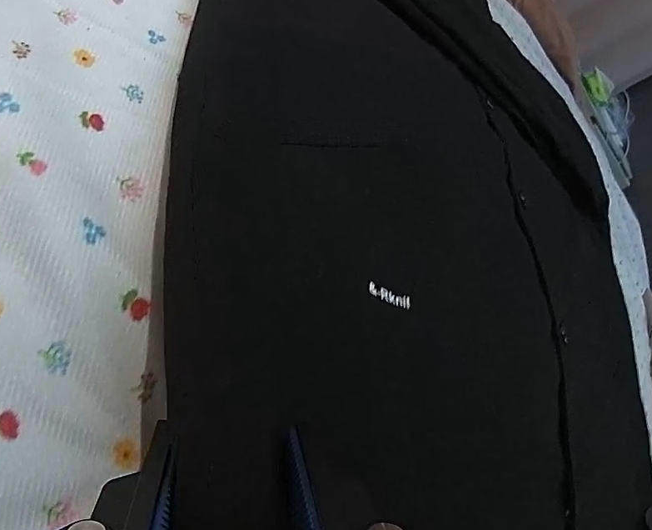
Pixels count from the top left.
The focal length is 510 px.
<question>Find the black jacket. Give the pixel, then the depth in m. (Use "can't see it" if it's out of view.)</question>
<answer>x=394, y=224, 0.213 m</answer>
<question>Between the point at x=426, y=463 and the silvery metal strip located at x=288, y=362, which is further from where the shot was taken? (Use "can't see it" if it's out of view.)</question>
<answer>can't see it</answer>
